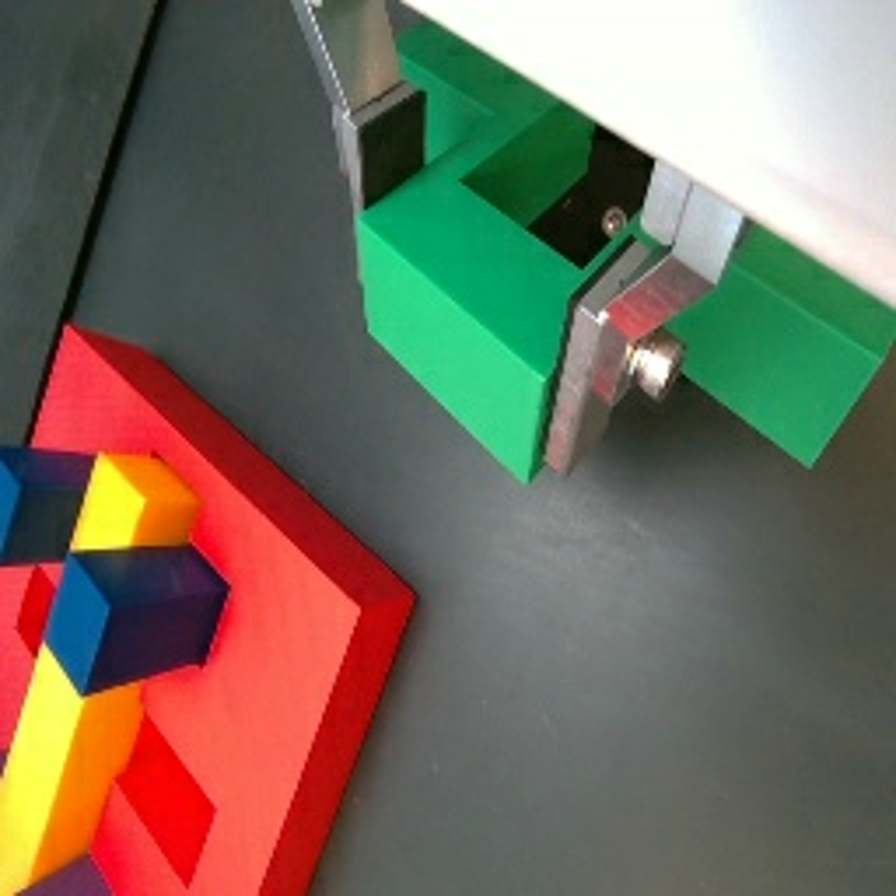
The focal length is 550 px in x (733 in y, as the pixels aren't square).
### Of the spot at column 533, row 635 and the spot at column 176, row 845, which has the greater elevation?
the spot at column 176, row 845

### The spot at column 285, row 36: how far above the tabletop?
0.0 cm

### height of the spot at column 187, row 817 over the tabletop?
3.4 cm

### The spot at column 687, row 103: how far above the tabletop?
17.2 cm

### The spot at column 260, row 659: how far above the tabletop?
5.4 cm

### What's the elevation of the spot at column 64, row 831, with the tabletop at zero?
7.0 cm

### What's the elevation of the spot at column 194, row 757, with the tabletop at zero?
5.4 cm

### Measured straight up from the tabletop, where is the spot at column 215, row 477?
5.4 cm

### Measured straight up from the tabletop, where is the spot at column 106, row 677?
10.1 cm

